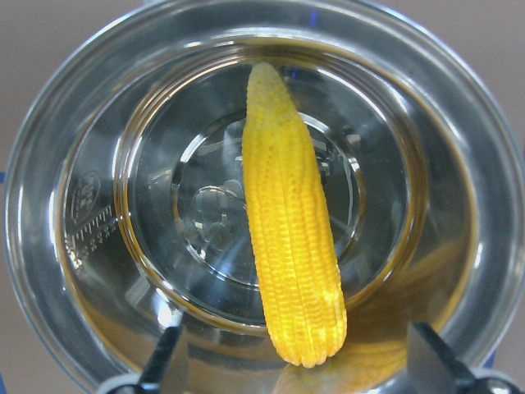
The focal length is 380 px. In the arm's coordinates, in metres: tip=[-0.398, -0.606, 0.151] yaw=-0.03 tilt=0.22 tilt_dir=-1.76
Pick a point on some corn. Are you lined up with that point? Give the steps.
Corn: at (292, 240)
Going straight down, the gripper lands at: (290, 273)
Gap right in the image: about 0.000 m
Gap up in the image: about 0.020 m
Image right, in the arm's axes = (cos(yaw), sin(yaw)) = (cos(-0.03), sin(-0.03)) = (1.000, -0.030)
Image up, in the arm's axes = (-sin(yaw), cos(yaw)) = (0.030, 1.000)
Move = gap right * image right + gap up * image up = 0.000 * (1.000, -0.030) + 0.020 * (0.030, 1.000) = (0.001, 0.020) m
Goal = tip + move = (-0.398, -0.606) + (0.001, 0.020) = (-0.397, -0.586) m
Distance to move = sqrt(0.001^2 + 0.020^2) = 0.02002 m
Lined up (within 0.02 m)? 0.02002 >= 0.02, so no
